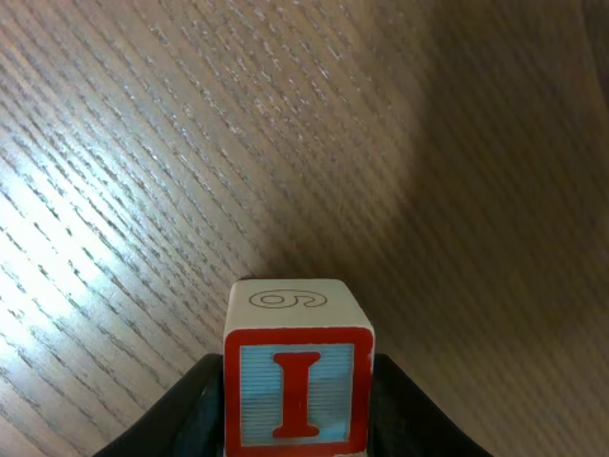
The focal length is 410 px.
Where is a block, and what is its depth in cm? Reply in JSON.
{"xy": [298, 331], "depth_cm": 8.0}
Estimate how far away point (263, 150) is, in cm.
10.1
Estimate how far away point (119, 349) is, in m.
0.108
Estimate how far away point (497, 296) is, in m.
0.116
